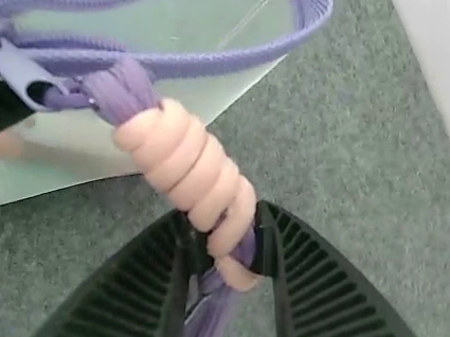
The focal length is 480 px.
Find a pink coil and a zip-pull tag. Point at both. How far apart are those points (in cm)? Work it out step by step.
Pink coil: pixel (181, 159), depth ≈ 9.4 cm
Zip-pull tag: pixel (29, 80), depth ≈ 10.5 cm
Offset in the image plane ≈ 3.9 cm
Depth offset = 10.5 − 9.4 = 1.1 cm
Distance = √(offset in the image plane² + depth offset²) = √(3.9² + 1.1²) = 4.1 cm
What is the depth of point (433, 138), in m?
0.471
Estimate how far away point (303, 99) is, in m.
0.398
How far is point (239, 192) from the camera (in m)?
0.102
